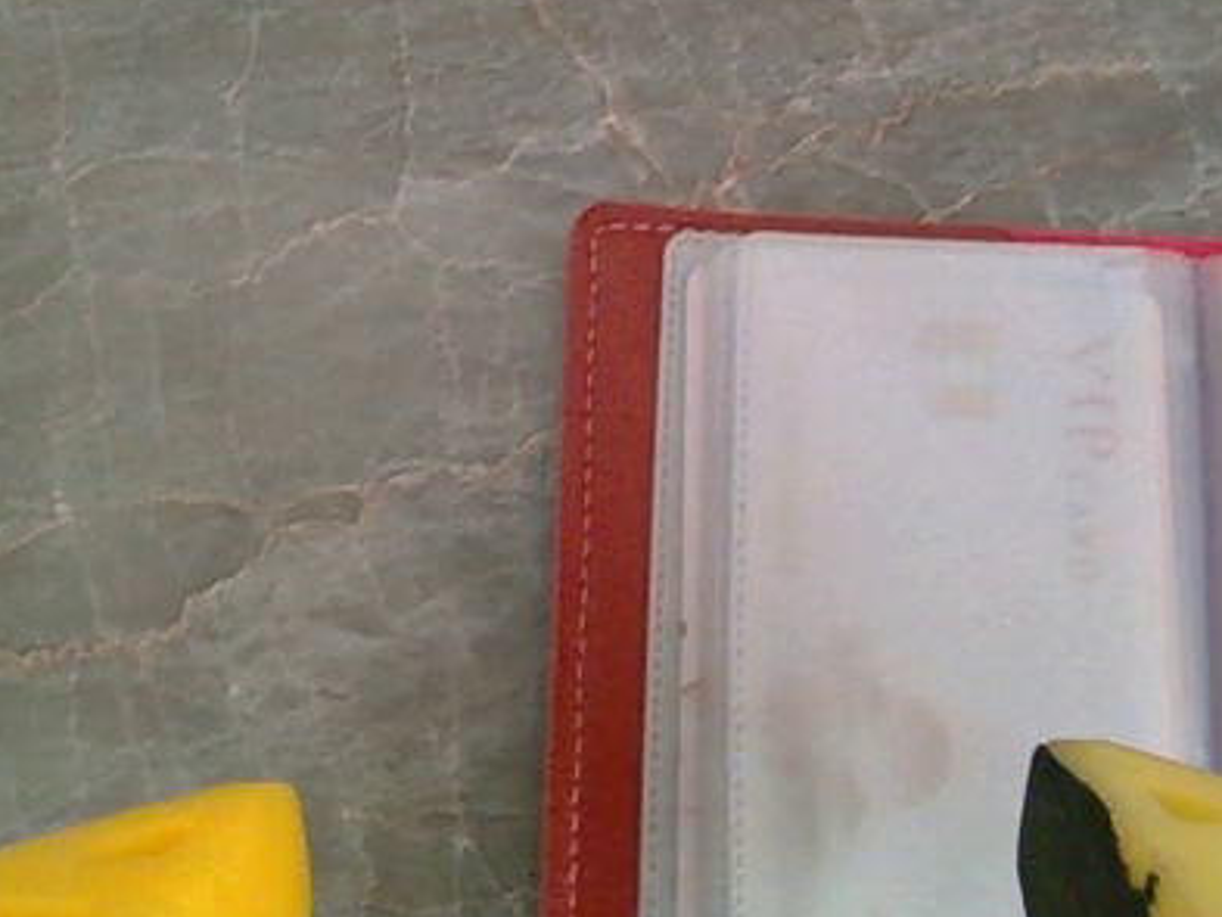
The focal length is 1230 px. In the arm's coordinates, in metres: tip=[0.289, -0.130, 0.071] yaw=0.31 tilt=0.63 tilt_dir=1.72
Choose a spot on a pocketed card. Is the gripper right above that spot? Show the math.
Pocketed card: pixel (959, 542)
Going straight down, the gripper lands at: (617, 719)
Offset right in the image: about 0.041 m
Offset up in the image: about 0.022 m
Image right, in the arm's axes = (cos(yaw), sin(yaw)) = (cos(0.31), sin(0.31)) = (0.952, 0.305)
Image up, in the arm's axes = (-sin(yaw), cos(yaw)) = (-0.305, 0.952)
Move = offset right * image right + offset up * image up = 0.041 * (0.952, 0.305) + 0.022 * (-0.305, 0.952) = (0.032, 0.033) m
Goal = tip + move = (0.289, -0.130) + (0.032, 0.033) = (0.321, -0.097) m
Length of the move = sqrt(0.032^2 + 0.033^2) = 0.046 m
Lined up (within 0.02 m)? 0.046 >= 0.02, so no
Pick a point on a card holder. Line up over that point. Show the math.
Card holder: pixel (601, 635)
Going straight down, the gripper lands at: (617, 719)
Offset right in the image: about -0.002 m
Offset up in the image: about 0.010 m
Image right, in the arm's axes = (cos(yaw), sin(yaw)) = (cos(0.31), sin(0.31)) = (0.952, 0.305)
Image up, in the arm's axes = (-sin(yaw), cos(yaw)) = (-0.305, 0.952)
Move = offset right * image right + offset up * image up = -0.002 * (0.952, 0.305) + 0.010 * (-0.305, 0.952) = (-0.005, 0.009) m
Goal = tip + move = (0.289, -0.130) + (-0.005, 0.009) = (0.284, -0.121) m
Length of the move = sqrt((-0.005)^2 + 0.009^2) = 0.010 m
Already lined up (within 0.02 m)? 0.010 < 0.02, so yes
